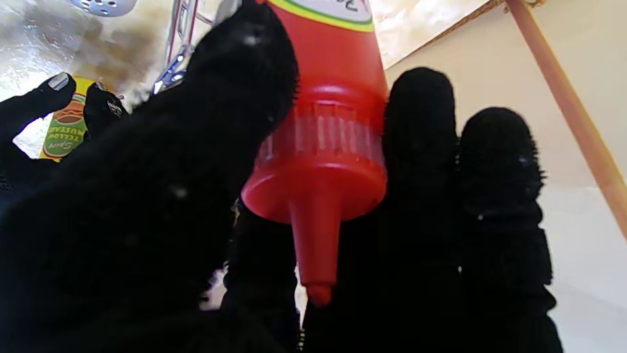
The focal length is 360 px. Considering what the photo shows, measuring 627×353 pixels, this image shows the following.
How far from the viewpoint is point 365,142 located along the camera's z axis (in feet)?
0.329

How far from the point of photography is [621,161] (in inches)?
7.89

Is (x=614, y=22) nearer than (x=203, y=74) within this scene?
No

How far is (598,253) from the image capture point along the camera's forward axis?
20.0 cm

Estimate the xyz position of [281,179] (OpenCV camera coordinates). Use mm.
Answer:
(-8, 1, 96)

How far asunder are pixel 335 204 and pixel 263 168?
21 mm

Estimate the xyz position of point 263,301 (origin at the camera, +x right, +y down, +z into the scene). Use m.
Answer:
(-0.016, 0.042, 0.122)

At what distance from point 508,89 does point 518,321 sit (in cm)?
23.2

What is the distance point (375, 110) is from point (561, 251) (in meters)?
0.185

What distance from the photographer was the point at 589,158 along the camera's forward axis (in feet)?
0.707

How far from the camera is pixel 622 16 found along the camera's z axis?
220mm

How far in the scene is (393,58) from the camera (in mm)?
343

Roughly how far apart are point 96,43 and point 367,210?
0.336m

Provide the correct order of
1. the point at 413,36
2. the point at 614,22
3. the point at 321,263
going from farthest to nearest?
the point at 413,36, the point at 614,22, the point at 321,263

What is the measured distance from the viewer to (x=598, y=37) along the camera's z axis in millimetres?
229

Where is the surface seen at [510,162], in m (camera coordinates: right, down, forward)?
(0.050, -0.003, 0.090)

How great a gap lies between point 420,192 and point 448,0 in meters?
0.241

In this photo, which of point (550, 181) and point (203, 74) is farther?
point (550, 181)

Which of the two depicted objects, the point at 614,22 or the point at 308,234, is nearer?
the point at 308,234

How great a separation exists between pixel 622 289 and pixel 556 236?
43 mm

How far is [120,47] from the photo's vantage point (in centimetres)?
33.9

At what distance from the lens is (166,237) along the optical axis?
2.24 inches

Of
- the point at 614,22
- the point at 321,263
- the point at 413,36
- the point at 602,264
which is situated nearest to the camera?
the point at 321,263
